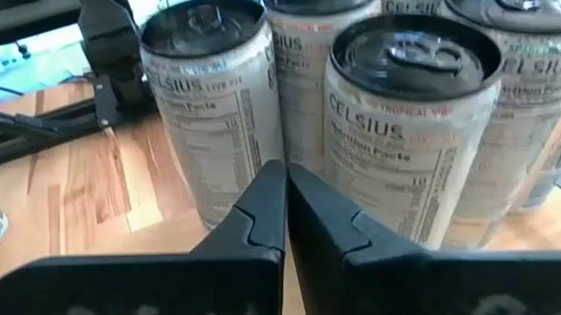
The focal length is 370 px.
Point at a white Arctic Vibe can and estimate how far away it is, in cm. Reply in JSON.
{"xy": [208, 59], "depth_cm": 14.0}
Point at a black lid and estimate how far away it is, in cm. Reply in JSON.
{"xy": [415, 57], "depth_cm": 12.1}
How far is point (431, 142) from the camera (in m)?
0.111
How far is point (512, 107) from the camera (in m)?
0.141
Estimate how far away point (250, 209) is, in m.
0.073
